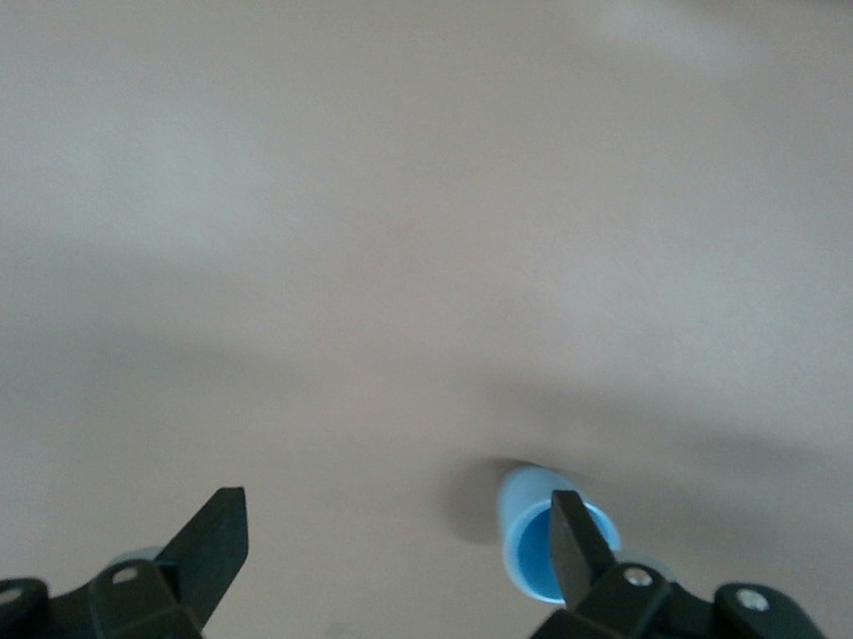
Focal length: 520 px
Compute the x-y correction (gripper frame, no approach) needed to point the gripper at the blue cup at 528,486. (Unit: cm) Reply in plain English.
The in-plane displacement from the gripper axis to the blue cup at 528,486 amounts to 9.0 cm right and 9.3 cm down.
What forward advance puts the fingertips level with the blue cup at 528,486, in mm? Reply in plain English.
Along the tool axis, the blue cup at 528,486 sits beyond the tool tip by 254 mm.
